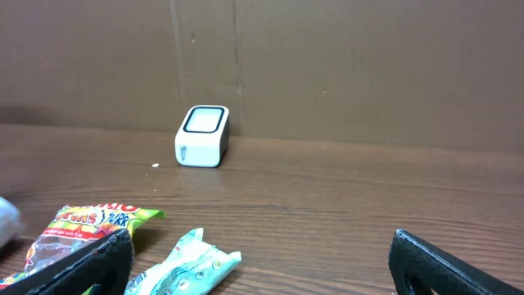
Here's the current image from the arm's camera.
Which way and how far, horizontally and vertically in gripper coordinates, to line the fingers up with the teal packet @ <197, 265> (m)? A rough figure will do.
Left: 0.06 meters, down: 0.14 meters
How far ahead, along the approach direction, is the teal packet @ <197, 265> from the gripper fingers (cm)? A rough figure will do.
12 centimeters
